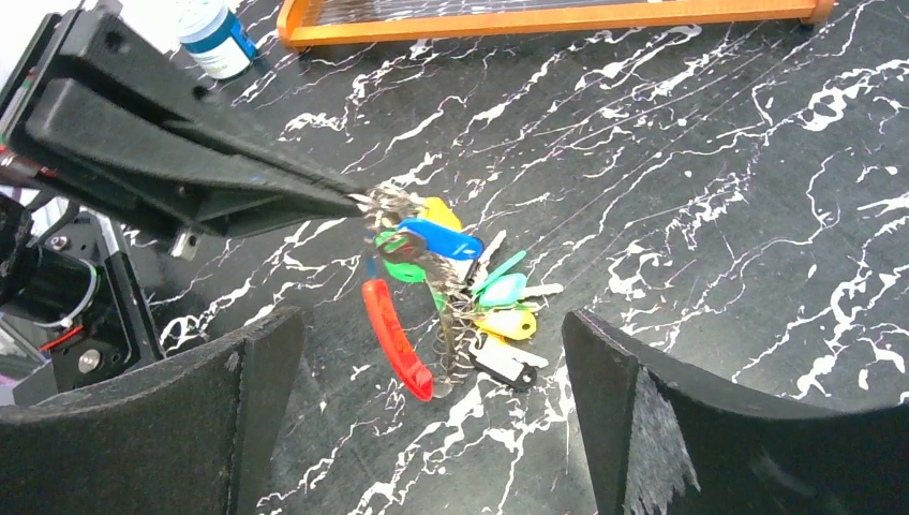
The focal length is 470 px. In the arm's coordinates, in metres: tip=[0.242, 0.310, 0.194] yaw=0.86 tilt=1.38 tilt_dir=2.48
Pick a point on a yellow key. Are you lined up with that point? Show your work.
Yellow key: at (512, 324)
Where the gripper would land if lowered straight down: (506, 415)
Gap right in the picture: about 0.011 m
Gap up in the picture: about 0.055 m
Picture right, in the arm's axes = (cos(yaw), sin(yaw)) = (cos(0.86), sin(0.86)) = (0.652, 0.758)
Picture up, in the arm's axes = (-sin(yaw), cos(yaw)) = (-0.758, 0.652)
Move = gap right * picture right + gap up * picture up = 0.011 * (0.652, 0.758) + 0.055 * (-0.758, 0.652) = (-0.035, 0.044) m
New position = tip + move = (0.242, 0.310) + (-0.035, 0.044) = (0.207, 0.354) m
Distance to move = sqrt((-0.035)^2 + 0.044^2) = 0.056 m
Lined up (within 0.02 m)? 0.056 >= 0.02, so no
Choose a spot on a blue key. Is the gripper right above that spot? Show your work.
Blue key: at (449, 244)
Where the gripper would land if lowered straight down: (506, 415)
Gap right in the picture: about -0.011 m
Gap up in the picture: about 0.071 m
Picture right, in the arm's axes = (cos(yaw), sin(yaw)) = (cos(0.86), sin(0.86)) = (0.652, 0.758)
Picture up, in the arm's axes = (-sin(yaw), cos(yaw)) = (-0.758, 0.652)
Move = gap right * picture right + gap up * picture up = -0.011 * (0.652, 0.758) + 0.071 * (-0.758, 0.652) = (-0.061, 0.038) m
New position = tip + move = (0.242, 0.310) + (-0.061, 0.038) = (0.181, 0.348) m
Distance to move = sqrt((-0.061)^2 + 0.038^2) = 0.072 m
Lined up (within 0.02 m)? 0.072 >= 0.02, so no
